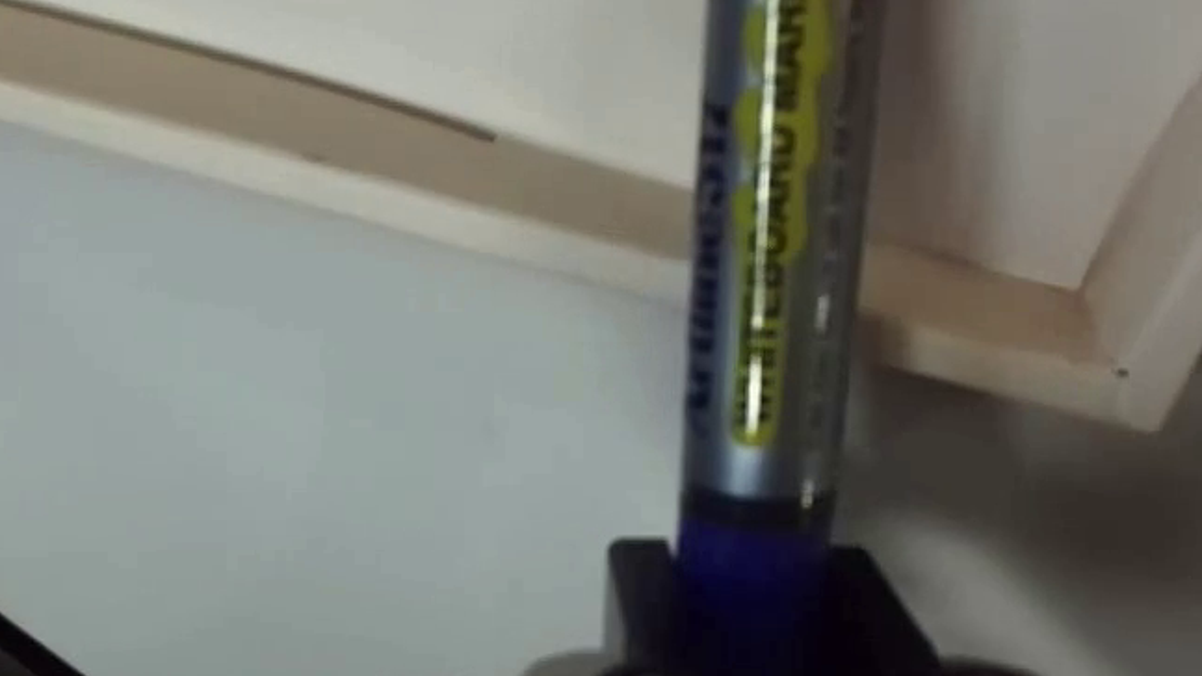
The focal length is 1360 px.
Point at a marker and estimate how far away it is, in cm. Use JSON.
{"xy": [738, 561], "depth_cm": 15.4}
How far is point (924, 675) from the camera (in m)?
0.13
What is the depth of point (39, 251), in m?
0.21
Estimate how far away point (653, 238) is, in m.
0.17
